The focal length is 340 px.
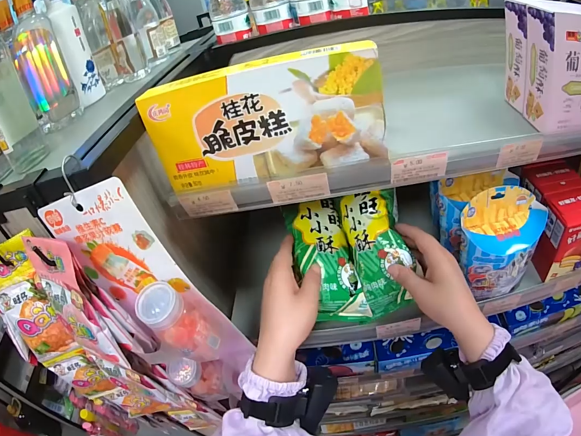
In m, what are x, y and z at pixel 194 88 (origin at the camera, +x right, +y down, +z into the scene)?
(-0.080, -0.107, 0.256)

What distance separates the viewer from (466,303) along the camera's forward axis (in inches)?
11.35

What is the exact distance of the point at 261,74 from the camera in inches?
9.71

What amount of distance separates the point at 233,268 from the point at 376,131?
34.2 cm

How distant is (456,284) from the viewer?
29.8 cm

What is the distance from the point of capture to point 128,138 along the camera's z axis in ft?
0.83

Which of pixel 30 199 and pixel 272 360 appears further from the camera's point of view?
pixel 272 360

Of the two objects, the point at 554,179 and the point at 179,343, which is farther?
the point at 554,179

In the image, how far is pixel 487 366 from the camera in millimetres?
261

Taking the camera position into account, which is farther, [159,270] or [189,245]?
[189,245]

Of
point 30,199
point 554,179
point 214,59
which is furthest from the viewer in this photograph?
point 214,59

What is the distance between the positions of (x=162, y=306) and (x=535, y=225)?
15.32 inches

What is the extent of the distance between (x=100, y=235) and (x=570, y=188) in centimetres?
52.4

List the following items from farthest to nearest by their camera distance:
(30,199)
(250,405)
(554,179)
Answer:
(554,179) > (250,405) > (30,199)

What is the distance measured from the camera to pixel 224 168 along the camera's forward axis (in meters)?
0.30

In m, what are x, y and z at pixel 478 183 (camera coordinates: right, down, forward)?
(0.243, -0.041, 0.384)

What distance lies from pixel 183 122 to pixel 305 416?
32.0 cm

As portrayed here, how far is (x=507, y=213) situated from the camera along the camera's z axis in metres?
0.34

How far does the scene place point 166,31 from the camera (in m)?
0.59

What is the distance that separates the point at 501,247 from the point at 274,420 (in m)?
0.29

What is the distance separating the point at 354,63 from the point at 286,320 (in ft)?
0.76

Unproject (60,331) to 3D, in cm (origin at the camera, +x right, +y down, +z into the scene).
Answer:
(-25.1, 13.1, 29.0)

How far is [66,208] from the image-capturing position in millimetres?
222
